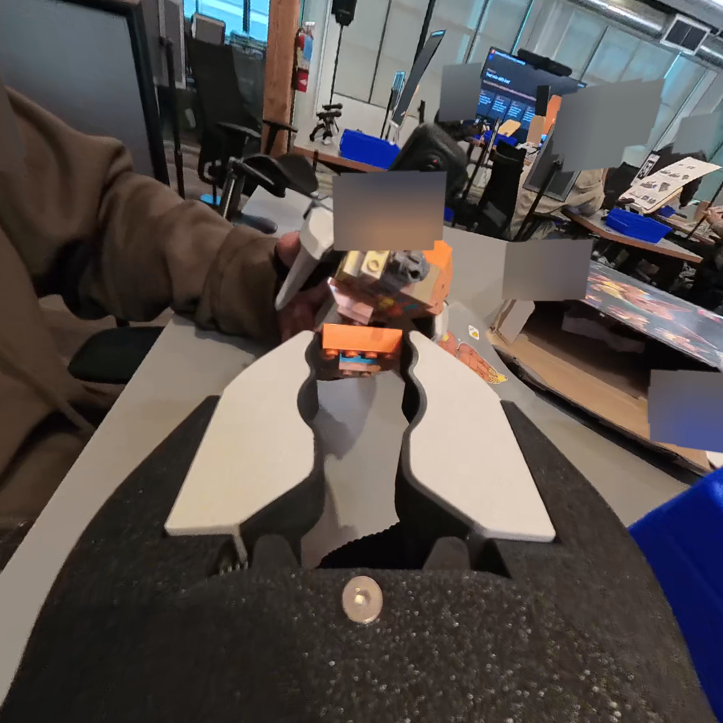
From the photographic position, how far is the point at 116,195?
0.302m

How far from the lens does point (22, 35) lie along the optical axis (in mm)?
525

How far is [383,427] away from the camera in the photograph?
11.54 inches

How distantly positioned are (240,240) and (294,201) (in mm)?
437

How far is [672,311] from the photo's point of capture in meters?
0.484

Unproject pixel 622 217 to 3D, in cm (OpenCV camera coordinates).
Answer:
(161.0, -88.6, 211.9)

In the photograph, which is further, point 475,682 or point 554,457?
point 554,457

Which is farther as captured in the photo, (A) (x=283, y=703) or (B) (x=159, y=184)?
(B) (x=159, y=184)

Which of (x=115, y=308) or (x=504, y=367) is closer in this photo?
(x=115, y=308)

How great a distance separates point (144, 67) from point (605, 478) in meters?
0.932

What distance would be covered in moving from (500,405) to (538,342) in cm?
43.7

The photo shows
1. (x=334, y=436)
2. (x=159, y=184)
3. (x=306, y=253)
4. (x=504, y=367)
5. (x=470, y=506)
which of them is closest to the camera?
(x=470, y=506)

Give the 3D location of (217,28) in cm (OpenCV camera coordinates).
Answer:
(-89.9, -208.4, 214.4)

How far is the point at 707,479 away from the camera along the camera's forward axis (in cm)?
13.9

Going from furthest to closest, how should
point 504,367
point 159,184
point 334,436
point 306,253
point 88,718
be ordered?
point 504,367, point 159,184, point 334,436, point 306,253, point 88,718

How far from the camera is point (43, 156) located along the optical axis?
0.886 feet

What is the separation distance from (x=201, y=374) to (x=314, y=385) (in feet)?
0.725

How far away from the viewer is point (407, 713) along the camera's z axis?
0.133 feet

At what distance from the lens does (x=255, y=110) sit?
12.560ft

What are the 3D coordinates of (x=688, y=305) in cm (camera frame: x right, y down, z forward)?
(50.7, -8.6, 53.3)

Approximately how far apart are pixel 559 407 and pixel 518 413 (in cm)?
33.7

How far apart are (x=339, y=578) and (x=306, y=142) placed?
2.106 metres

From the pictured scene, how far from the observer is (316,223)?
0.160 m
